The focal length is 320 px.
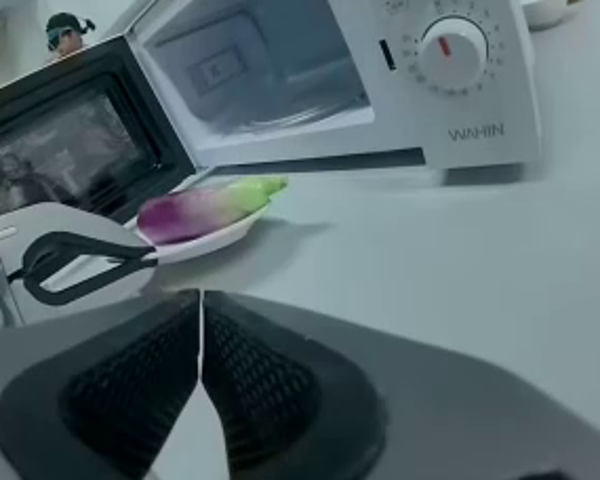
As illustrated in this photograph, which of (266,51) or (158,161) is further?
(266,51)

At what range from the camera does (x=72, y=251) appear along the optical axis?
193 mm

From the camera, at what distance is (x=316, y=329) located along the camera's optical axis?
9.0 centimetres

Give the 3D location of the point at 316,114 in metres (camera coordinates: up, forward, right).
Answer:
(0.137, 0.341, 0.023)

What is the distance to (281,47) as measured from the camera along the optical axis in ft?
1.751

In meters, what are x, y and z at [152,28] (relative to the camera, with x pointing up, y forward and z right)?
(0.268, 0.314, -0.181)

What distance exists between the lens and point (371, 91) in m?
0.252

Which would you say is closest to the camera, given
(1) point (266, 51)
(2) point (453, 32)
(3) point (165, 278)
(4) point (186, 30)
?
(2) point (453, 32)

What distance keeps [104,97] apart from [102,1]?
6.792 ft

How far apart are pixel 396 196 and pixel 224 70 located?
0.408 meters

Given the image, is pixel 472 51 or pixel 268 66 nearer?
pixel 472 51

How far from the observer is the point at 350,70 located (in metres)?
0.463

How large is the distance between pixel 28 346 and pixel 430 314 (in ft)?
0.578

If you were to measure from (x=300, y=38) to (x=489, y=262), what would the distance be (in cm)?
50.0

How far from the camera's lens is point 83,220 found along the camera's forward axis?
0.623 ft

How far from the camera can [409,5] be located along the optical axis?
161 millimetres

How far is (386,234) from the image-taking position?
239mm

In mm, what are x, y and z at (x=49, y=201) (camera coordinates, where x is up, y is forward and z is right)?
(33, 328, -317)

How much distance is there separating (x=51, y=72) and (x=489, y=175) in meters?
0.477

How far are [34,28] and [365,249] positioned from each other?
11.554 ft

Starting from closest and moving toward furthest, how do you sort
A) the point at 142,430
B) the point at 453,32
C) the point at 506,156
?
the point at 142,430 < the point at 453,32 < the point at 506,156

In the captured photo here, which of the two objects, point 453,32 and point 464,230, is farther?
point 464,230

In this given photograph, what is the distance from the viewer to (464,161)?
8.75 inches
